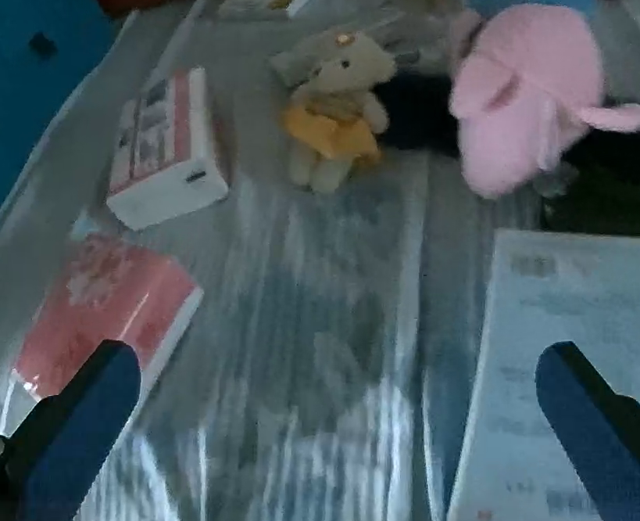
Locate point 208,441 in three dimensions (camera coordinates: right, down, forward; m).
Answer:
(-0.065, 0.107, 0.264)

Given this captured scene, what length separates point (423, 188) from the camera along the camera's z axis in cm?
30.5

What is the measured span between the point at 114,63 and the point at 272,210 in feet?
1.191

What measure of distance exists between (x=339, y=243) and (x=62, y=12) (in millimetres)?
417

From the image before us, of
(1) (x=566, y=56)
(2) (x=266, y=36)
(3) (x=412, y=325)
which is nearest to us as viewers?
(1) (x=566, y=56)

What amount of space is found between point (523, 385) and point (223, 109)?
332 mm

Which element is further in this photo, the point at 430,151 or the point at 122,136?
the point at 122,136

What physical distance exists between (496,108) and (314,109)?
0.132m

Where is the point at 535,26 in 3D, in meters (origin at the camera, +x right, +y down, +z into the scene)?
(0.112, -0.119, 0.210)

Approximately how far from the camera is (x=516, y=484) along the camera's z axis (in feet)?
0.624

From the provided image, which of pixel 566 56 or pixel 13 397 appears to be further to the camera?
pixel 13 397

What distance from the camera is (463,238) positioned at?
279 millimetres

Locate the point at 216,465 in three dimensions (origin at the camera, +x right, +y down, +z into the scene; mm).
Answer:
(-59, 119, 255)

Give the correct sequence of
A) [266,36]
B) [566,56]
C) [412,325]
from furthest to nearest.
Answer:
[266,36]
[412,325]
[566,56]

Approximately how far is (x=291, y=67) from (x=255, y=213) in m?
0.125

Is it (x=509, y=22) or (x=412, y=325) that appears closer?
(x=509, y=22)

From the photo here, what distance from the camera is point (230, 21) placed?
19.41 inches

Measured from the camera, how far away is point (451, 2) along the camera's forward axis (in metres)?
0.402

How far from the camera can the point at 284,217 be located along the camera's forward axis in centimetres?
32.8

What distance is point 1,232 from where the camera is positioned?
0.423 m

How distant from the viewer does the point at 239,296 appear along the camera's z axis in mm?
308

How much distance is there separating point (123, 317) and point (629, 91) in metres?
0.380

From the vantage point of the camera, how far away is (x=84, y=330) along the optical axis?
0.253 metres
